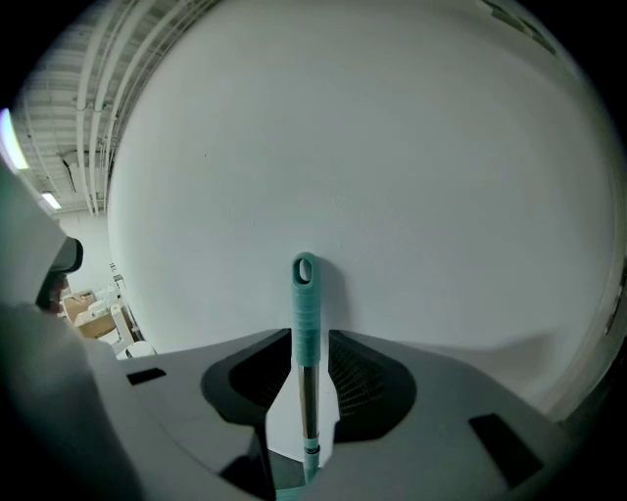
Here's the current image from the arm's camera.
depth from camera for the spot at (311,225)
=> 4.7 inches
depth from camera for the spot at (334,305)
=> 4.6 inches
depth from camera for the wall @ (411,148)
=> 3.3 inches
